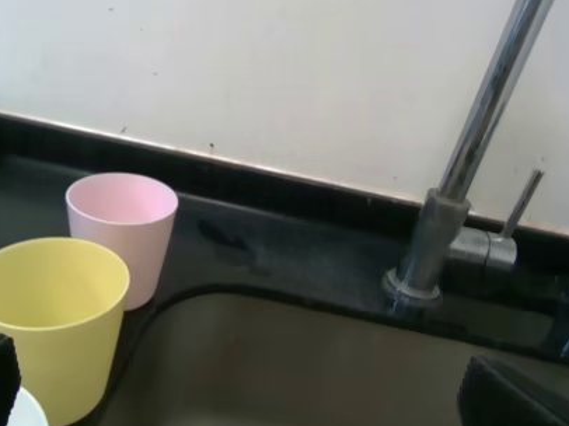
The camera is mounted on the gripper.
Along the camera's axes, how far is it from the faucet at 444,240 to the yellow cup at 46,287 in each of left/right, up/down and forward/back? Measure in centimetres. Count left and down and forward as positive.

(28.5, 2.0, -11.5)

In the image, going from the pink cup at 121,203 to the yellow cup at 46,287, is the direction up or down?

down

The faucet at 444,240 stays where it is. Does the pink cup at 121,203 need to be moved left or right to reach it?

right

